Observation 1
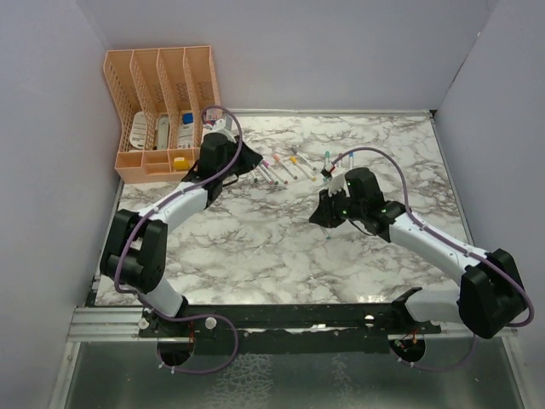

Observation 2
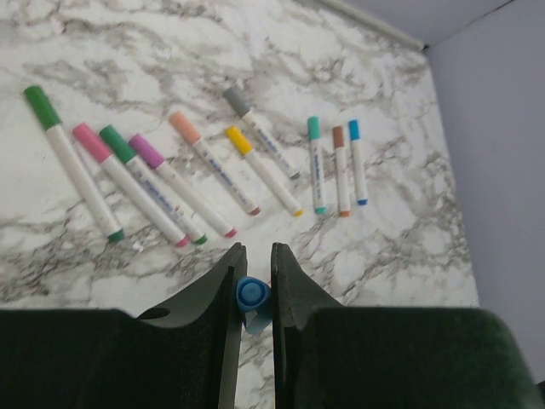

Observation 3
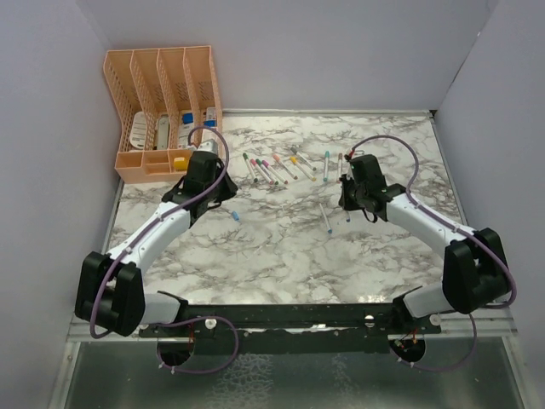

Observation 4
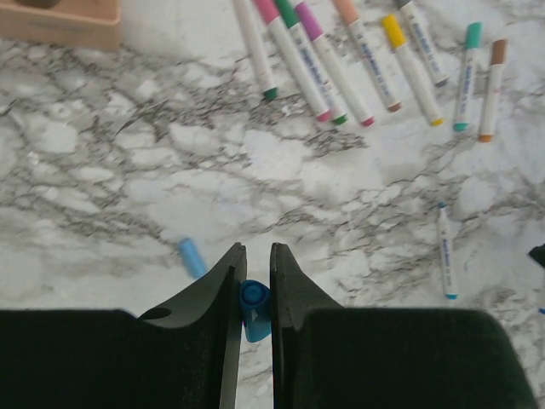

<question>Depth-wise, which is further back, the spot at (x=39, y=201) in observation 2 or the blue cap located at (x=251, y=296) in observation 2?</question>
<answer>spot at (x=39, y=201) in observation 2</answer>
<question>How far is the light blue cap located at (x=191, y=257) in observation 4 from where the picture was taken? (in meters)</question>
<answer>0.252</answer>
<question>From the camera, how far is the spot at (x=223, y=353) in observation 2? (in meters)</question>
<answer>0.075</answer>
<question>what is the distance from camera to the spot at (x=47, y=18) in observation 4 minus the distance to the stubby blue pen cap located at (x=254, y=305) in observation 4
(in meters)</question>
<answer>0.072</answer>
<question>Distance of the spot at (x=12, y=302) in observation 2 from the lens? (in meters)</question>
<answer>0.212</answer>
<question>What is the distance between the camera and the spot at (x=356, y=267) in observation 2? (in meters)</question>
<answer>0.438</answer>
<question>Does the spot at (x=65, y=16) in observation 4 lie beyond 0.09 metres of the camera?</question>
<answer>Yes.</answer>
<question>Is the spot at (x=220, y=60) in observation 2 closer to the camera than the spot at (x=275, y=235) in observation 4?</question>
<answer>No.</answer>
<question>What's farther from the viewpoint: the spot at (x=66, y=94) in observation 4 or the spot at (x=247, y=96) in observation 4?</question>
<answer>spot at (x=247, y=96) in observation 4</answer>
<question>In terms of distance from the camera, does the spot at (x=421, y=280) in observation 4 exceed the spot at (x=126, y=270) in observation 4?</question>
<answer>Yes.</answer>
